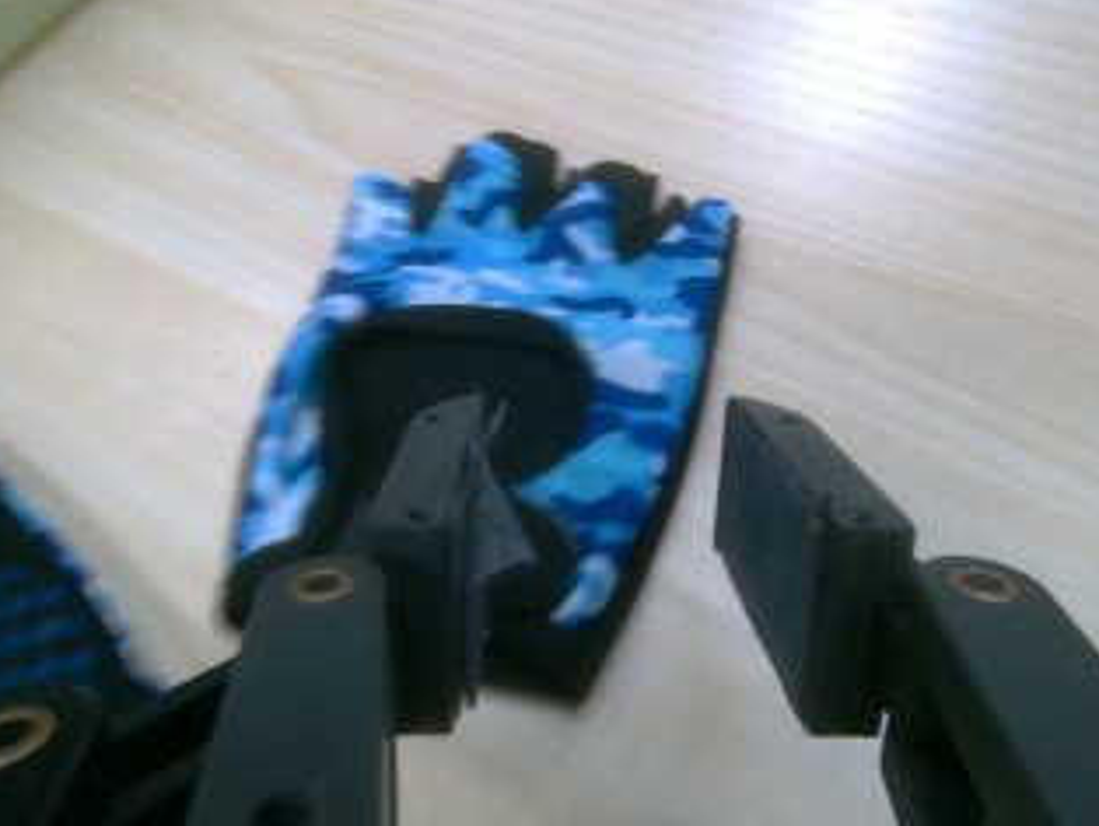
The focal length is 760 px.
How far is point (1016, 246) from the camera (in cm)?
17.0
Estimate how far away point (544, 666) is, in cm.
12.6
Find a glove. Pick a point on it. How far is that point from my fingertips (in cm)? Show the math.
Where the fingertips would meet: at (593, 450), depth: about 11.2 cm
Glove: at (523, 292), depth: about 16.1 cm
Ahead = object depth - fingertip depth = 16.1 - 11.2 = 4.9 cm
Right of the fingertips: about -1.1 cm
Down from the fingertips: about -3.0 cm
Distance = sqrt(ahead^2 + right^2 + down^2) = sqrt(4.9^2 + (-1.1)^2 + (-3.0)^2) = 5.8 cm
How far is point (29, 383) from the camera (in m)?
0.178
